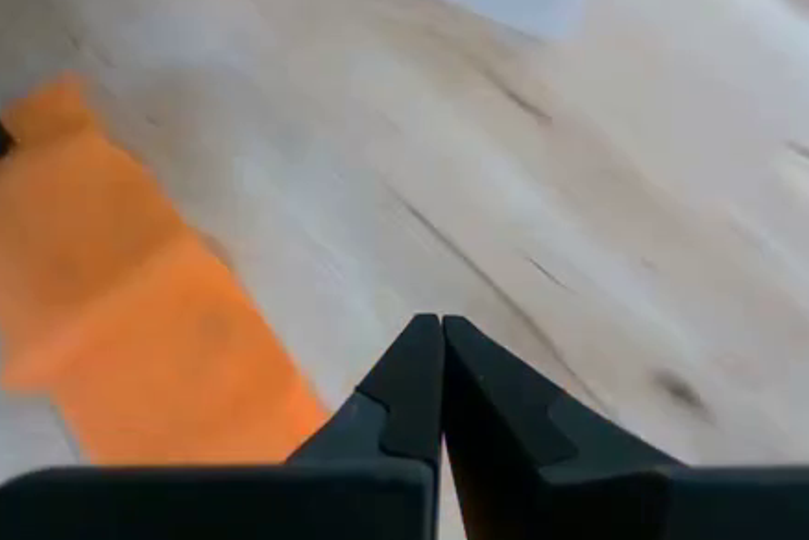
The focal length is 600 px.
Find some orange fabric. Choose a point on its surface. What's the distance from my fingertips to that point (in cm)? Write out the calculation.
Where the fingertips would meet: pixel (441, 340), depth ≈ 10.9 cm
Orange fabric: pixel (135, 335), depth ≈ 26.6 cm
Forward = object depth − fingertip depth = 26.6 − 10.9 = 15.7 cm
Right of the fingertips ≈ -12.2 cm
Down from the fingertips ≈ 2.5 cm
Straight-line distance = √(forward² + right² + down²) = √(15.7² + (-12.2)² + 2.5²) = 20.0 cm
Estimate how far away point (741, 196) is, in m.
0.236
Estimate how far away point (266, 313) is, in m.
0.259
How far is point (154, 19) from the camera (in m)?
0.289
